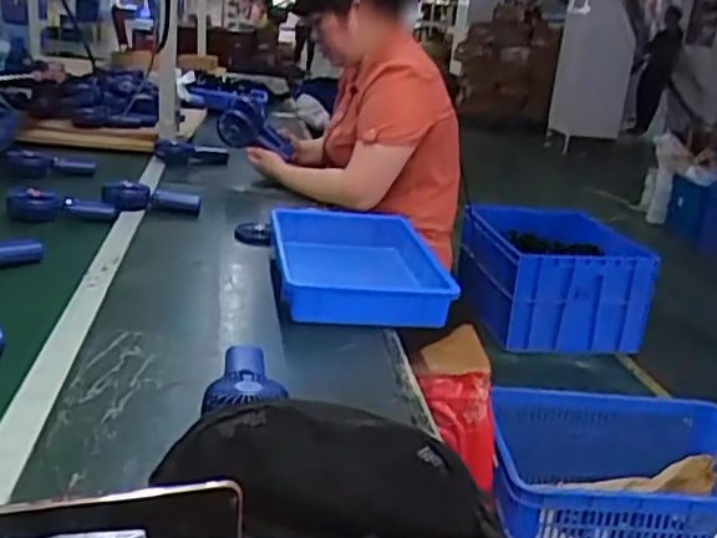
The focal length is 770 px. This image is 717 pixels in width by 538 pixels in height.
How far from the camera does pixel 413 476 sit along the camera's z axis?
2.085 feet

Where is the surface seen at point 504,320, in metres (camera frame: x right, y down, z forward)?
(0.509, 0.180, 2.671)

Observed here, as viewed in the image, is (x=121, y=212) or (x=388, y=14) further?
(x=388, y=14)

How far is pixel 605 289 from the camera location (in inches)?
99.80

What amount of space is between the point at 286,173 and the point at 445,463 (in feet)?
3.704

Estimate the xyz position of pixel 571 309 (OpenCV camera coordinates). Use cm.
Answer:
(70.4, 13.4, 253.2)

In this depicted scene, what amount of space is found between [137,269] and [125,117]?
101.9cm

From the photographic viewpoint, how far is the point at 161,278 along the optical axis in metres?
1.114

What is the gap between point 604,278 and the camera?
8.341 ft

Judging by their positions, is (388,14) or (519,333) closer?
(388,14)

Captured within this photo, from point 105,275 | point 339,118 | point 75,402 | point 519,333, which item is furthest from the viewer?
point 519,333

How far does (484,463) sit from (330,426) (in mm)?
826

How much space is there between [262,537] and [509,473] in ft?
3.198

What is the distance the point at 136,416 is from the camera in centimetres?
76.5

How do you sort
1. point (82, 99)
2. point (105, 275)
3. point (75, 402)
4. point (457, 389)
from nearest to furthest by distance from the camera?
point (75, 402) → point (105, 275) → point (457, 389) → point (82, 99)

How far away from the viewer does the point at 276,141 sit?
67.81 inches

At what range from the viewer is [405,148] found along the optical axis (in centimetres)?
156.2

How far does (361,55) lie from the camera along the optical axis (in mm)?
1653

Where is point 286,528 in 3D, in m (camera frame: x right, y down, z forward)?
(-0.057, 0.207, 0.612)

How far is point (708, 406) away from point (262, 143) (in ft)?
3.958

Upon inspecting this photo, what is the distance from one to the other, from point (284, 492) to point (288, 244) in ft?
2.281

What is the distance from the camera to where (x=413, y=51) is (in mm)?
1721

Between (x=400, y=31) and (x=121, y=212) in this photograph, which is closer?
(x=121, y=212)
